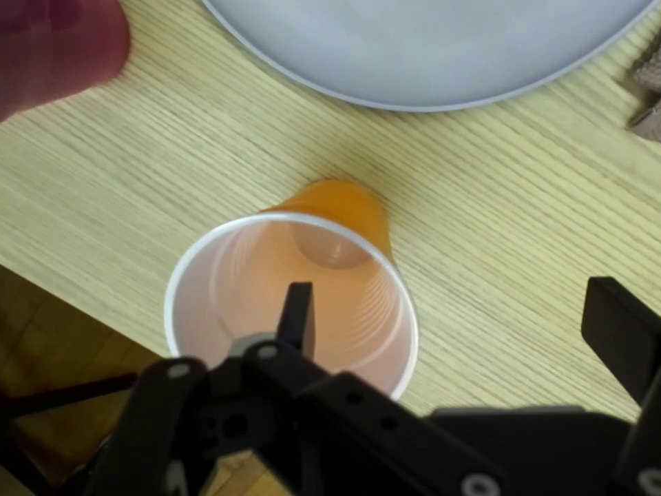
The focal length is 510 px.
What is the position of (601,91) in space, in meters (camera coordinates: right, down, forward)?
(0.132, -0.076, 0.240)

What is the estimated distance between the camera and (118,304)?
333 mm

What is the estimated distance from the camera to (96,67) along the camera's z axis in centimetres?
24.1

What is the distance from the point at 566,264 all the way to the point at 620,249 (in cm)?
2.9

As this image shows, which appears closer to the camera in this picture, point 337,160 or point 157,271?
point 337,160

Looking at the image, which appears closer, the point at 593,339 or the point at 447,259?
the point at 593,339

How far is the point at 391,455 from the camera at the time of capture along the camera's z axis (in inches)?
3.02

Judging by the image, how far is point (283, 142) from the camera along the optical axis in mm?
275

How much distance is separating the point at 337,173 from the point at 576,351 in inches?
6.90

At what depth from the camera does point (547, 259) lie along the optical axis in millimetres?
274

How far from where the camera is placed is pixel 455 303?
293 millimetres

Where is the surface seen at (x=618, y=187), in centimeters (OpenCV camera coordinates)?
(14.9, -3.1, 25.4)

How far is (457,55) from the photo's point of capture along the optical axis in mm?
239

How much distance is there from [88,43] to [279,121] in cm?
9.3

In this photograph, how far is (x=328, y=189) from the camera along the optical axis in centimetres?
24.4

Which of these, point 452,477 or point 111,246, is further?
point 111,246

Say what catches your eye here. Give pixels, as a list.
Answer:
- orange cup (351, 207)

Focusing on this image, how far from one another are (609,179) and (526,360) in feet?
0.38
